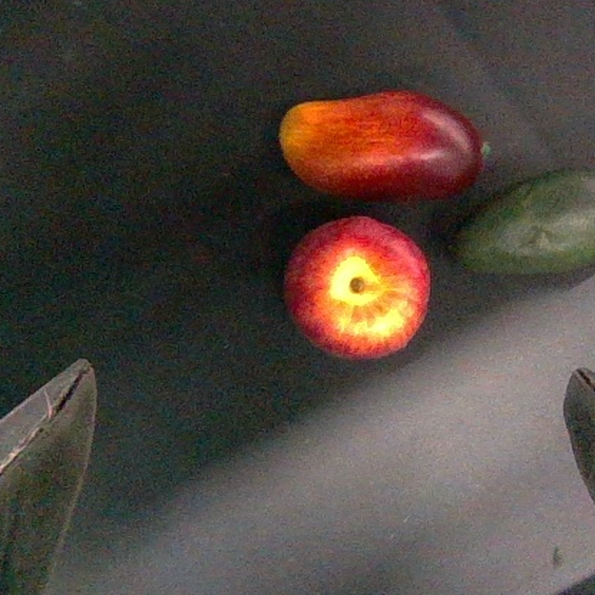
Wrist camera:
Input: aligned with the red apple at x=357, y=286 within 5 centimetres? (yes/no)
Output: No.
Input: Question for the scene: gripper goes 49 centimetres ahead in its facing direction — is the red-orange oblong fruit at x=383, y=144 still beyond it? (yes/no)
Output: No.
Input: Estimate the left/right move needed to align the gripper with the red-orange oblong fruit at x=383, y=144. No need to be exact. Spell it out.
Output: Right: five centimetres.
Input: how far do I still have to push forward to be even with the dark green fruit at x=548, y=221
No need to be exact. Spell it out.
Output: Nineteen centimetres.
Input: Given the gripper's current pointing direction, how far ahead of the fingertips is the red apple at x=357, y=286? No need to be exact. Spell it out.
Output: Seventeen centimetres.
